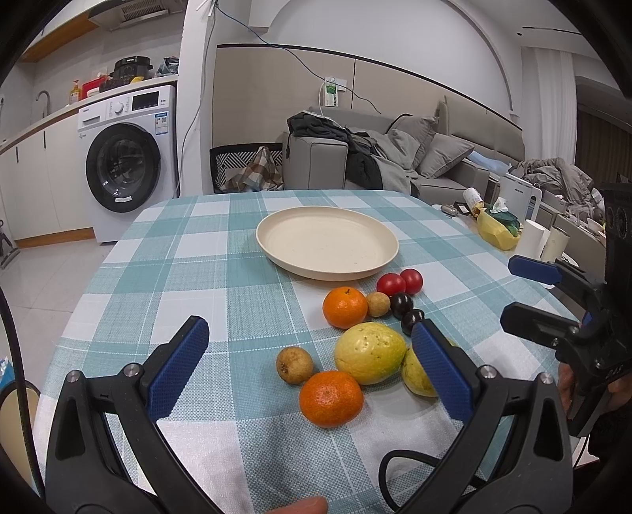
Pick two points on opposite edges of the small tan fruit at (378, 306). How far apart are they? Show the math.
Physical span: about 2.6 cm
Endpoints: (377, 291), (380, 317)
Apparent span = sqrt((380 - 377)^2 + (317 - 291)^2) = 26 px
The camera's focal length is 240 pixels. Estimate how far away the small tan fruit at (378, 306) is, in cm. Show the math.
Distance = focal length * physical span / apparent span = 240 * 2.6 / 26 = 24.0 cm
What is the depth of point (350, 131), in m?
1.538
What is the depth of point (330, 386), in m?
0.132
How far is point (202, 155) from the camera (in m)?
1.143
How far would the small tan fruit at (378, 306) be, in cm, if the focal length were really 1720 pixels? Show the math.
Distance = focal length * physical span / apparent span = 1720 * 2.6 / 26 = 172.0 cm
